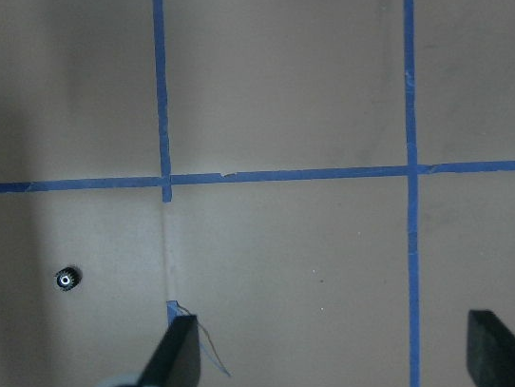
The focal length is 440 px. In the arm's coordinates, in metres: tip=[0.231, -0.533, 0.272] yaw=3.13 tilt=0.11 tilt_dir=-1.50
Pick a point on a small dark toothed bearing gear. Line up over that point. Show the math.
Small dark toothed bearing gear: pixel (68, 278)
Where the gripper would land: (313, 221)
Offset right in the picture ≈ -0.247 m
Offset up in the picture ≈ -0.051 m
Picture right, in the arm's axes = (cos(yaw), sin(yaw)) = (cos(3.13), sin(3.13)) = (-1.000, 0.012)
Picture up, in the arm's axes = (-sin(yaw), cos(yaw)) = (-0.012, -1.000)
Move = offset right × picture right + offset up × picture up = -0.247 × (-1.000, 0.012) + (-0.051) × (-0.012, -1.000) = (0.248, 0.048) m
Target = tip + move = (0.231, -0.533) + (0.248, 0.048) = (0.479, -0.485) m
Distance to move = √(0.248² + 0.048²) = 0.253 m
Lined up before moving (within 0.02 m)? 0.253 ≥ 0.02, so no
